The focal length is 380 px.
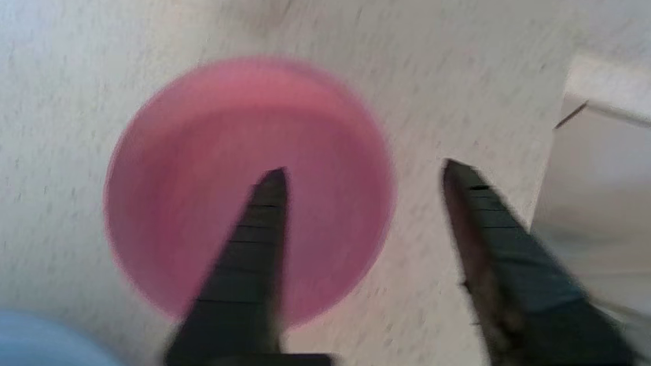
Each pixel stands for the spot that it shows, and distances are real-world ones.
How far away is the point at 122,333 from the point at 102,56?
0.174 m

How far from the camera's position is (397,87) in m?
0.232

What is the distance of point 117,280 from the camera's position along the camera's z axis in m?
0.202

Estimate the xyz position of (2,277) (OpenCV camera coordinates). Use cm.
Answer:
(-17.6, 5.1, 20.5)

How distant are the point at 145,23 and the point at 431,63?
18.8 centimetres

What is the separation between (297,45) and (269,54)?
19 millimetres

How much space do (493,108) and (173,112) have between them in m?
0.181

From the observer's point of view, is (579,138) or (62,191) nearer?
(62,191)

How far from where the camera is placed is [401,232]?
20.4 cm

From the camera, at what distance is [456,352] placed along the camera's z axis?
18.5 cm

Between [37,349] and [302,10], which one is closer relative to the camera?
[37,349]

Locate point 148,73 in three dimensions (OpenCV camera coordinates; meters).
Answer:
(-0.112, -0.069, 0.241)

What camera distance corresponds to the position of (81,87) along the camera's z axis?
0.788 feet

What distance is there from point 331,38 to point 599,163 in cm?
26.5

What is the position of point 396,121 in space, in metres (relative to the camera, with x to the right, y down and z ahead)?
(0.042, -0.036, 0.225)

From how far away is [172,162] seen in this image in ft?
0.652

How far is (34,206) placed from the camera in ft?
0.712

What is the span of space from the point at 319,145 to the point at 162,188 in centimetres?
8.7

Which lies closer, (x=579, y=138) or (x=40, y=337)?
(x=40, y=337)

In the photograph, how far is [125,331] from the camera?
194mm

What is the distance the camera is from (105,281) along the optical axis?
20.2 cm
